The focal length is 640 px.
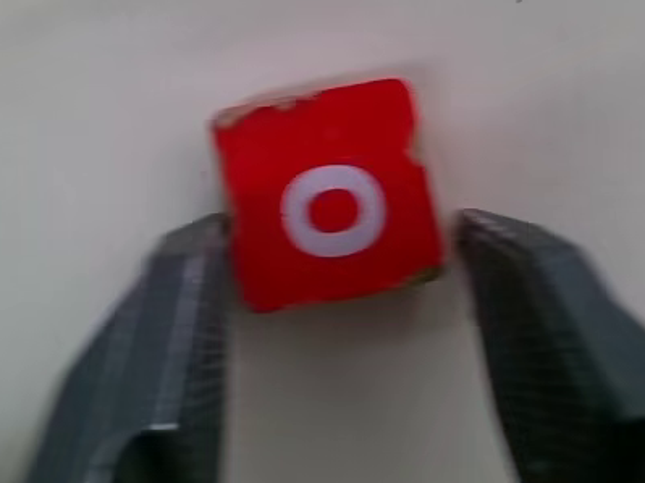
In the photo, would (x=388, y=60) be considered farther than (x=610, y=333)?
Yes

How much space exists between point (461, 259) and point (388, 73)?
0.032 metres

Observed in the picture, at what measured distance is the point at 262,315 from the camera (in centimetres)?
10.2

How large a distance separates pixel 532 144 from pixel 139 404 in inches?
2.89

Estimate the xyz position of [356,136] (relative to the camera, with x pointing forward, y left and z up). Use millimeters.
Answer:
(93, -5, 15)

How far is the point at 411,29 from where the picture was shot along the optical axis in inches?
4.08

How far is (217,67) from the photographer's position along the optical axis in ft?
0.338

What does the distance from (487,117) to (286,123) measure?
0.034 metres

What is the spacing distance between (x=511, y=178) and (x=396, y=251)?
0.084 feet

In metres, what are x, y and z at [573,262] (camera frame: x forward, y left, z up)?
(0.076, -0.029, -0.002)

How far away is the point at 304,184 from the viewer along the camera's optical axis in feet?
0.301

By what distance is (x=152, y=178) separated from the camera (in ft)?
0.338

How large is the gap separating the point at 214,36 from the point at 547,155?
5.8cm

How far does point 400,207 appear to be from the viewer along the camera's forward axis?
0.092 meters

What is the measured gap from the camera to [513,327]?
0.258ft

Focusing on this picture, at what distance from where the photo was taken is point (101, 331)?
0.224 feet

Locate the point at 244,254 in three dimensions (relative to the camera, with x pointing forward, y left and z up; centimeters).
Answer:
(9.2, 1.1, -0.2)

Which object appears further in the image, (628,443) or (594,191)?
(594,191)

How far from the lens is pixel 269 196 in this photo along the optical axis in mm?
92

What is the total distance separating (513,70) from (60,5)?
2.99 inches
